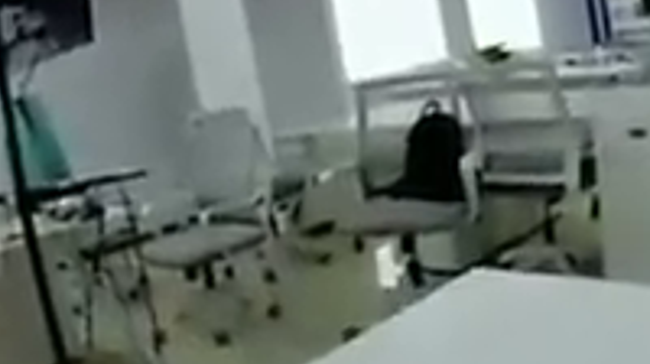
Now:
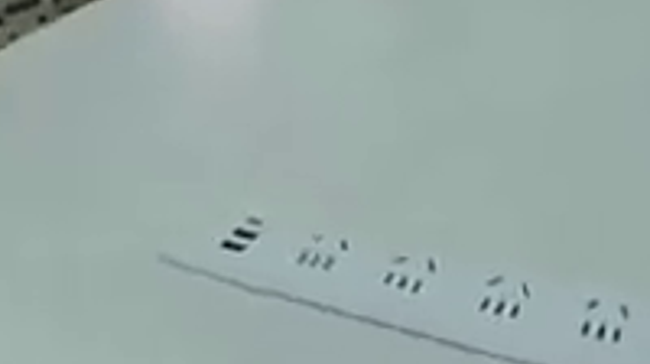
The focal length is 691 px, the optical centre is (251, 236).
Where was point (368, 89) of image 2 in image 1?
out of view
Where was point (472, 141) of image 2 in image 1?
out of view
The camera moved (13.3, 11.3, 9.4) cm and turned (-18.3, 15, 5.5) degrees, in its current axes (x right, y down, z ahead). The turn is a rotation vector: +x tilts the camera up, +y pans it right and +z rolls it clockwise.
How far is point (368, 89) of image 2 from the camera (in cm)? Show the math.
Match in image 1: out of view, so can't triangulate
Depth by eye ≈ 44.4 cm
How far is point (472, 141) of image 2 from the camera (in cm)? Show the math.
Match in image 1: out of view, so can't triangulate
Depth by eye ≈ 36.5 cm
